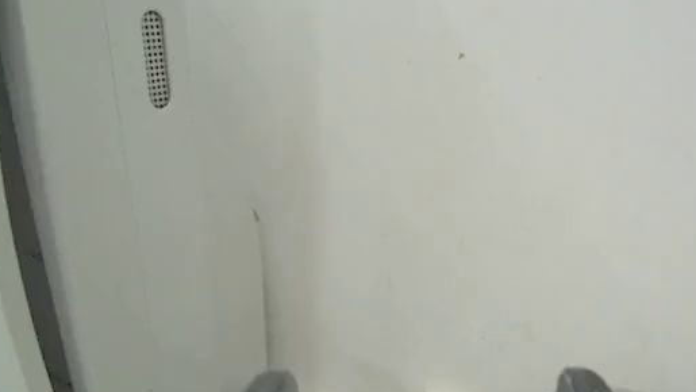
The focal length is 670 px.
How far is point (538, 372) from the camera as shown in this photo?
0.730 m

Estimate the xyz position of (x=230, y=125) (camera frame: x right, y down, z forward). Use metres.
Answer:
(-0.155, -0.092, 0.961)

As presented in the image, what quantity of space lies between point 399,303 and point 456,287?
0.096 meters

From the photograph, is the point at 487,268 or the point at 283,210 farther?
the point at 283,210

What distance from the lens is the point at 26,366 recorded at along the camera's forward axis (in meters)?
0.648

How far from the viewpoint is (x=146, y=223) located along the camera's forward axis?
27.67 inches

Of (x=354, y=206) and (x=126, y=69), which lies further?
(x=354, y=206)

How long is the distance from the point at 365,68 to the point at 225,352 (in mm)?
414

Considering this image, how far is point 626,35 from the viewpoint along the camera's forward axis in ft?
1.930

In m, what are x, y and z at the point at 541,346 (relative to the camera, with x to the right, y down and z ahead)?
(0.216, 0.169, 0.720)

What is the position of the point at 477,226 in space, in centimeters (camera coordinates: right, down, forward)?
(14.3, 3.4, 73.8)

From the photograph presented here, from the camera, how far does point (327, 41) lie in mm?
814

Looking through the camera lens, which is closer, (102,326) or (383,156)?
(102,326)

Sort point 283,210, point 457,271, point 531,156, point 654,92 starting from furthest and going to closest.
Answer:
point 283,210 > point 457,271 > point 531,156 > point 654,92

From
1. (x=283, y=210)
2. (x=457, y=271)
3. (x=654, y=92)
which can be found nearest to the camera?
(x=654, y=92)

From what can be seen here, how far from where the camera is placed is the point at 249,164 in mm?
958

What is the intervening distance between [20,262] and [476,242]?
0.448 meters

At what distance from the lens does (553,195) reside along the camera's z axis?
0.669 m

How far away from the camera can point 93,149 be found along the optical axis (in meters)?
0.641

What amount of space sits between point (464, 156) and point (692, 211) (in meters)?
0.246

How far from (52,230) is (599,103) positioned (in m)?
0.507

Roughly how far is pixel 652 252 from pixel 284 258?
0.523 metres

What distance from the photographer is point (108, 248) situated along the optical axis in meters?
0.678
